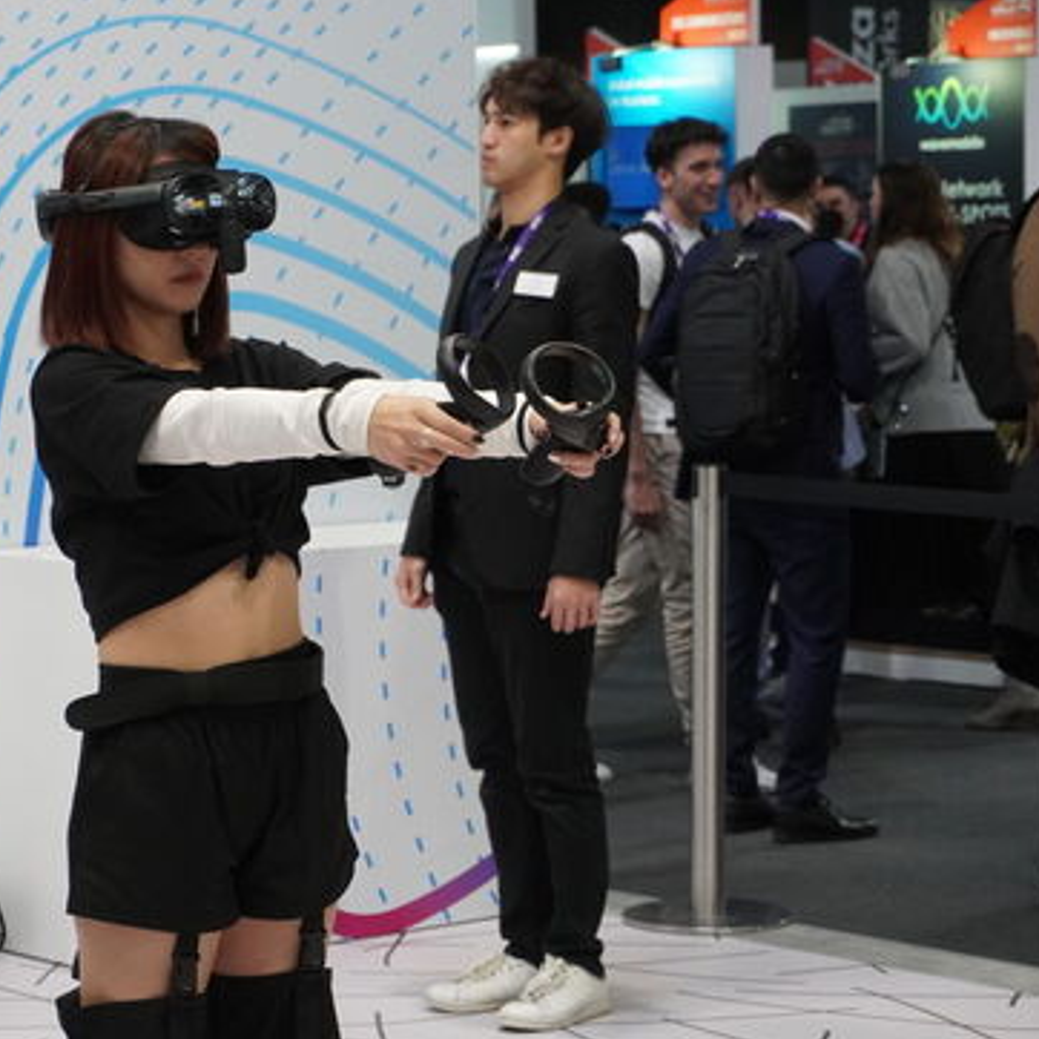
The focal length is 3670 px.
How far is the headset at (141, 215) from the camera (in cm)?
421.0
